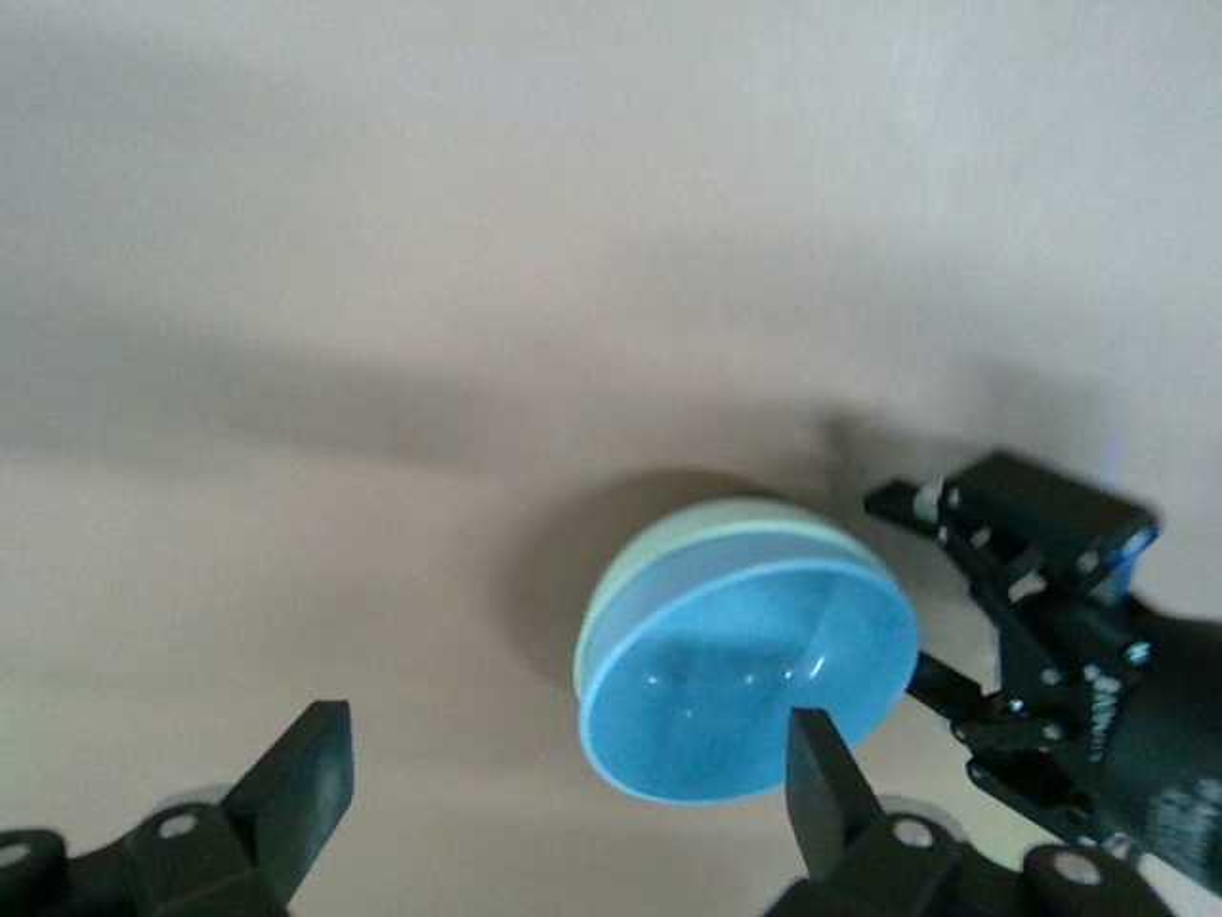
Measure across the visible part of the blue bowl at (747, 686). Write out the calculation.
True size ≈ 12.1 cm
Edge pixels: (580, 735), (881, 561)
Size in pixels = sqrt((881 - 580)^2 + (735 - 561)^2) = 348 px
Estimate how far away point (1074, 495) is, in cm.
23.3
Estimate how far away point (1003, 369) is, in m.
0.301
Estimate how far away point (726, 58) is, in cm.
24.2
